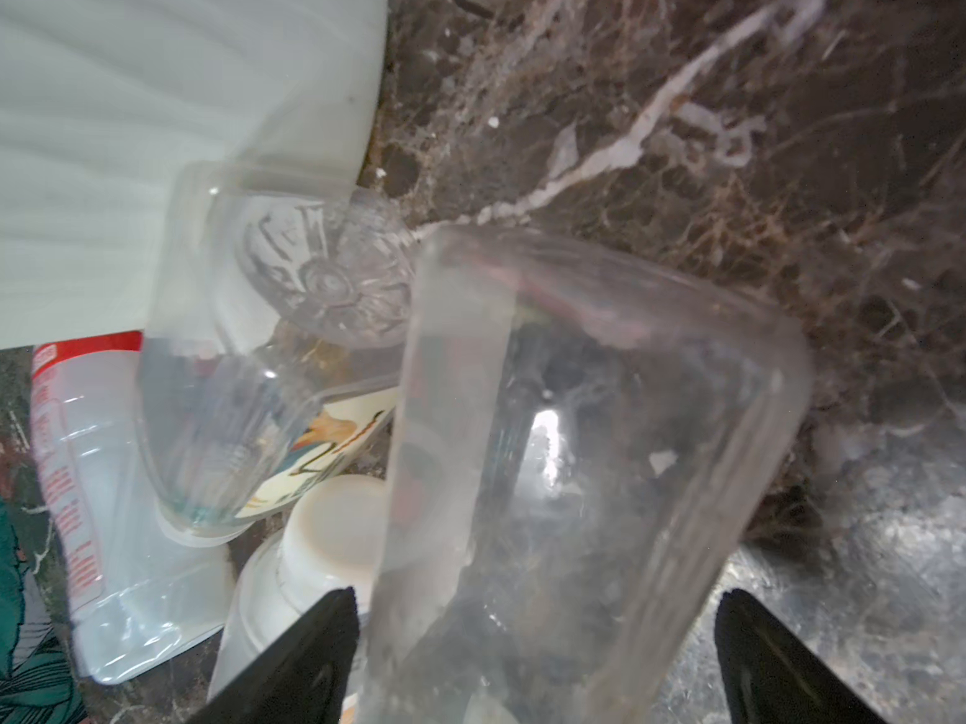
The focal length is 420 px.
With respect to the gripper tips, the lateral displacement of the red-labelled bottle at (x=74, y=484) is 0.20m left.
Measured along the approach axis, the fingertips are short of the red-labelled bottle at (x=74, y=484) by 0.07m.
